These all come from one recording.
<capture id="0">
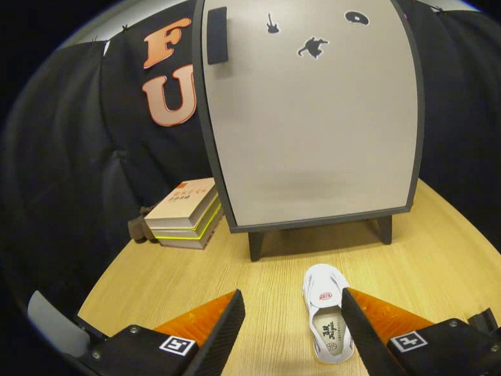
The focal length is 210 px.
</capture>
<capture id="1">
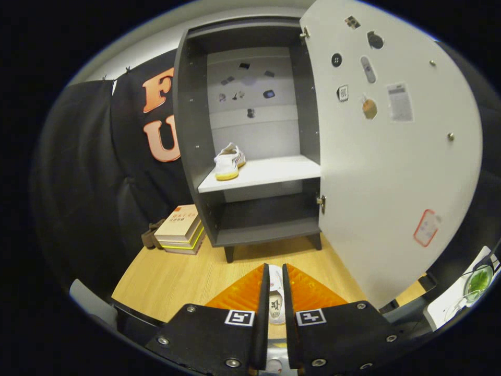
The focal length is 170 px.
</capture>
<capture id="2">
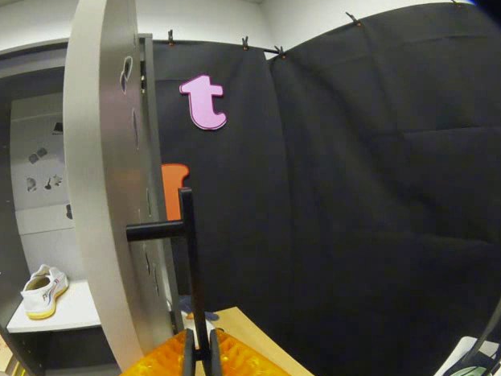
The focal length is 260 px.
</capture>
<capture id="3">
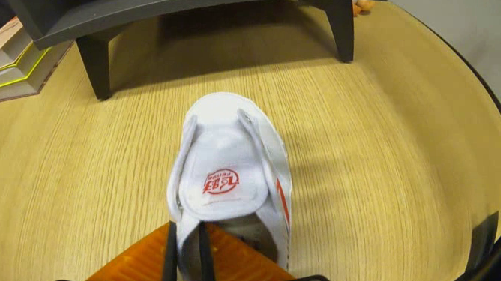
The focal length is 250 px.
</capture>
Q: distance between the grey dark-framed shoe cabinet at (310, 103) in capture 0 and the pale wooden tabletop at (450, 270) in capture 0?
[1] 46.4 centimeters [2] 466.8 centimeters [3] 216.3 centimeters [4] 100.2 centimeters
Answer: 1
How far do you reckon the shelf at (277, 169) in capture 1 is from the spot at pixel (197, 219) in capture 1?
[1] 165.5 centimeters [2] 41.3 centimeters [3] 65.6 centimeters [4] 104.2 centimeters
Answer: 2
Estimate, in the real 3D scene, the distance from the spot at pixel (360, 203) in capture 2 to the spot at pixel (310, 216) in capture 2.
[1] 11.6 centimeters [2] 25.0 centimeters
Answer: 2
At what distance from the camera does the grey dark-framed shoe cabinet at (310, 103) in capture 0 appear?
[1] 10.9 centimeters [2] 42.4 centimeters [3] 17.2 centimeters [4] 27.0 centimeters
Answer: 4
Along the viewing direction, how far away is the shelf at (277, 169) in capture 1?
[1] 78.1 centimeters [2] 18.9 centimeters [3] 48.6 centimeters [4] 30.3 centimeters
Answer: 3
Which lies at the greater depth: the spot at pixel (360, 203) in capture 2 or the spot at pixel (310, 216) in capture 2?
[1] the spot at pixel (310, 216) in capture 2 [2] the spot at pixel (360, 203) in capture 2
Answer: 1
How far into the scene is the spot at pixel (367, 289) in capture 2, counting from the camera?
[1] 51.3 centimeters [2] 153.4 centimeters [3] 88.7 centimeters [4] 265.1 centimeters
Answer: 3
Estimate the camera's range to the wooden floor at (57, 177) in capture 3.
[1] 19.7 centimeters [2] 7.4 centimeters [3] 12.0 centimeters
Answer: 1
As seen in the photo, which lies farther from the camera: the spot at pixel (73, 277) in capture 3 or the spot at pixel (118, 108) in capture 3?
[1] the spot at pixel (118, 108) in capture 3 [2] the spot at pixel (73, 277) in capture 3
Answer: 1
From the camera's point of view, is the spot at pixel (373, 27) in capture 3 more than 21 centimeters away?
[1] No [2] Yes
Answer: 2
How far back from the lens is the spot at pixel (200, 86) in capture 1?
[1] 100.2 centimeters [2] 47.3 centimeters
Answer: 2
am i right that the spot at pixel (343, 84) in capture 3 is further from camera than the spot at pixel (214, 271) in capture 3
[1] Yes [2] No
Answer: 1
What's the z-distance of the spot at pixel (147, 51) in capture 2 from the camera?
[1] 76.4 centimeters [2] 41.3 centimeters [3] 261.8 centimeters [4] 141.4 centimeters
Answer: 2
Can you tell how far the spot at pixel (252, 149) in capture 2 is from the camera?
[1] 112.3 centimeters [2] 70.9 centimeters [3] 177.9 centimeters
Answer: 1
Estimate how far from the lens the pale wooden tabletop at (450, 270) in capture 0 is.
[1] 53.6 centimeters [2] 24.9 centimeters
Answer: 2
